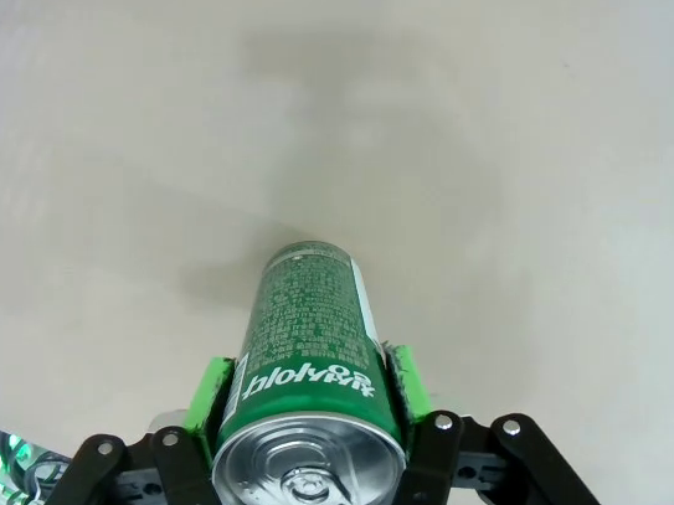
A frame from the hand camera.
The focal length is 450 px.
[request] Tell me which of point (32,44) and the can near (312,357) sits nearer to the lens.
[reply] The can near (312,357)
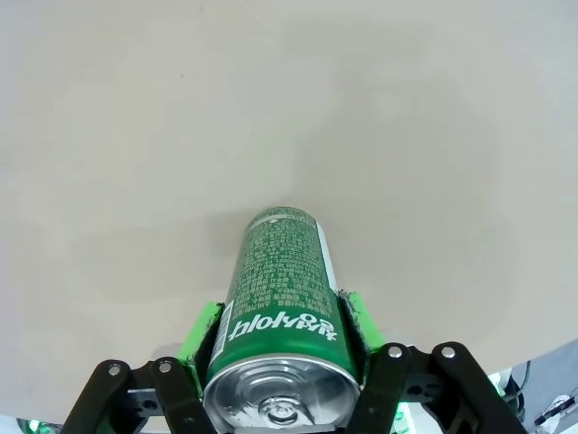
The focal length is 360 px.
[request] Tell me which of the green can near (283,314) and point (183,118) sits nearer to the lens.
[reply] The green can near (283,314)
